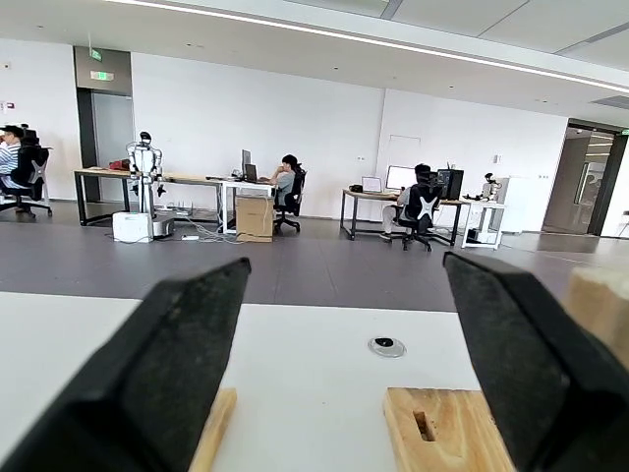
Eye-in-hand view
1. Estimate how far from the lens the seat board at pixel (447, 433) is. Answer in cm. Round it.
Roughly 29 cm.
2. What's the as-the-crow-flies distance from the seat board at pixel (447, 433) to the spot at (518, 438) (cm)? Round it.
Roughly 27 cm.
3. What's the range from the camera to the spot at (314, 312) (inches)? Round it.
Roughly 22 in.
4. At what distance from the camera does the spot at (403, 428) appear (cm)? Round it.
Roughly 29 cm.
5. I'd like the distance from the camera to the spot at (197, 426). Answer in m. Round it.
Roughly 0.07 m.
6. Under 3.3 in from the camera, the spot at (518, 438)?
Yep.
